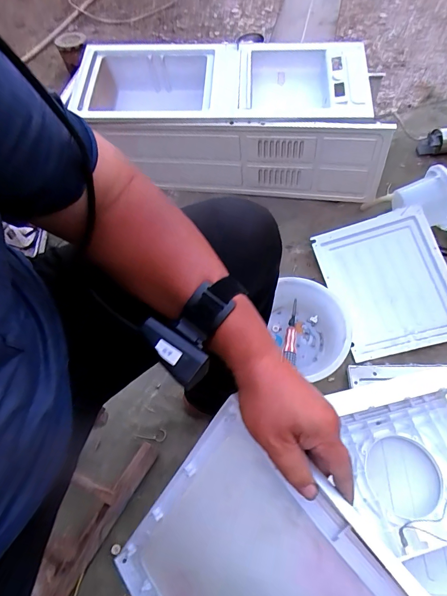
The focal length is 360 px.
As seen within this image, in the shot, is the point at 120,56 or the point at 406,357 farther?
the point at 120,56

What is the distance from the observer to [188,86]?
3.865 ft

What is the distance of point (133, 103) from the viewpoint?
1219mm

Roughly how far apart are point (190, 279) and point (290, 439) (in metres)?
0.164

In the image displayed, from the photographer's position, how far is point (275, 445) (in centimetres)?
29.4

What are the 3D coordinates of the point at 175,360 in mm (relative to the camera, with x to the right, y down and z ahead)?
(-42, 56, 321)

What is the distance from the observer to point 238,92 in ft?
3.741

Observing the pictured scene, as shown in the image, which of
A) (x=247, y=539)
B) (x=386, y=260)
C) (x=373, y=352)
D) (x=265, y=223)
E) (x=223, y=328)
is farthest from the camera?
(x=386, y=260)

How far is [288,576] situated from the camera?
1.138 ft

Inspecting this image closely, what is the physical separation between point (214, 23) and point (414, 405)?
2337 millimetres

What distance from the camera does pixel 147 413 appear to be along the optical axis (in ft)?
2.516

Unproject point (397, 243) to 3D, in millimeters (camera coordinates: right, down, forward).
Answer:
(454, -141, 903)

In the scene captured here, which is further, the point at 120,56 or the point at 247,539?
the point at 120,56

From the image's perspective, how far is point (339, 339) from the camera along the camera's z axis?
0.835 meters

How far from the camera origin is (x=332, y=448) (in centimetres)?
29.2

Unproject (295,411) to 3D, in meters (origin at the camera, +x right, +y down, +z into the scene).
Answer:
(0.061, 0.095, 0.295)

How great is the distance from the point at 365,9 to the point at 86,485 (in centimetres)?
281.3

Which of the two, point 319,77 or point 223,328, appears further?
point 319,77

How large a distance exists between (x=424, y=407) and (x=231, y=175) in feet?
2.641

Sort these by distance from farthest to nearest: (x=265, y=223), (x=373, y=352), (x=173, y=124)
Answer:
(x=173, y=124) → (x=373, y=352) → (x=265, y=223)

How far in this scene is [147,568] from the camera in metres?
0.487

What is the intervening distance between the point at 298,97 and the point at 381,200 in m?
0.427

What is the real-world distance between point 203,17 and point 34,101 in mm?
2387
